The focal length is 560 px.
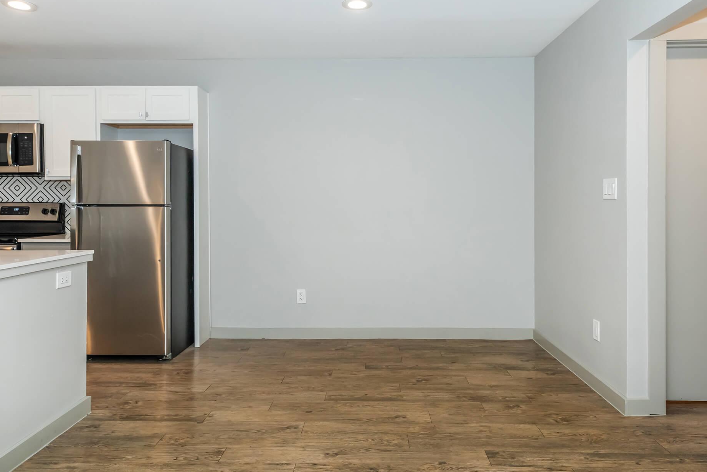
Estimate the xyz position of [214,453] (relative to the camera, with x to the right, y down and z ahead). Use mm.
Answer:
(-636, 995, 2578)

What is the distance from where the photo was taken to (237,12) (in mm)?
3564

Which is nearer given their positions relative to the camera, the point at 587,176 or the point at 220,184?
the point at 587,176

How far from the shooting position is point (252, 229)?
4815 mm

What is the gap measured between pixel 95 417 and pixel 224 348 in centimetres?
156

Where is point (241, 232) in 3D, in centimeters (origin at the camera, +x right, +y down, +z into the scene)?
(-96, -3, 482)

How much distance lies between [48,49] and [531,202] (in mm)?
4172

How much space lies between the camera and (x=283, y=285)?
485 cm

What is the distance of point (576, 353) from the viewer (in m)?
3.84

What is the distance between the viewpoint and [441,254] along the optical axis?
15.9ft

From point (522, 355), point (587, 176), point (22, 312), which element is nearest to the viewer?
point (22, 312)

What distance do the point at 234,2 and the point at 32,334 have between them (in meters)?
2.19

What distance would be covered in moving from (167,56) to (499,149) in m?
2.91

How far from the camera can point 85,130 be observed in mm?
4381

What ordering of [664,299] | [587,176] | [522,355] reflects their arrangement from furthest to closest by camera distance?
[522,355]
[587,176]
[664,299]

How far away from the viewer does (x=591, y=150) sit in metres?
3.51

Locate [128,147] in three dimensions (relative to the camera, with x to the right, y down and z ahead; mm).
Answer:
(-1653, -648, 4087)

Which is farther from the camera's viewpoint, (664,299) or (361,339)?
(361,339)

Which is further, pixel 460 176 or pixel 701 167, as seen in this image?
pixel 460 176

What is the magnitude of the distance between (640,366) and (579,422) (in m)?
0.47

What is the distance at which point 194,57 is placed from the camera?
15.3ft

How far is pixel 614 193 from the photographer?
10.4ft

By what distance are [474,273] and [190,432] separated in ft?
9.27
